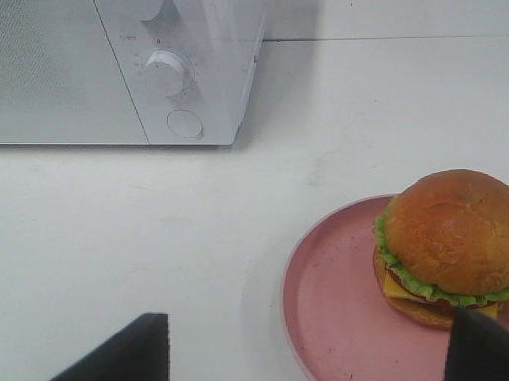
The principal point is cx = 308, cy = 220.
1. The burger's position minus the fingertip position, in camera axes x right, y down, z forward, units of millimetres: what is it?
100, -20, 209
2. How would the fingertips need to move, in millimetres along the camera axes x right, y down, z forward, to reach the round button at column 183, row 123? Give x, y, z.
-128, -129, 390
